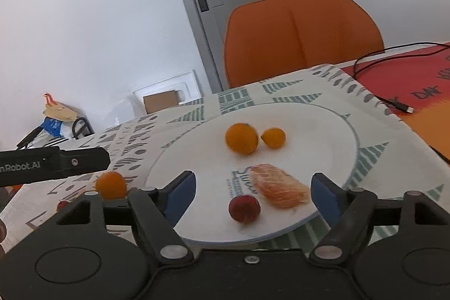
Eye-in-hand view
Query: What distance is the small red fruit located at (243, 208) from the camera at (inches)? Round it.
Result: 8 in
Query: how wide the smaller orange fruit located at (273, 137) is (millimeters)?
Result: 26 mm
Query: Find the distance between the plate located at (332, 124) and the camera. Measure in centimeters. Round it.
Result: 26 cm
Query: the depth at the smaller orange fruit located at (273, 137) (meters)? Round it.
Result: 0.28 m
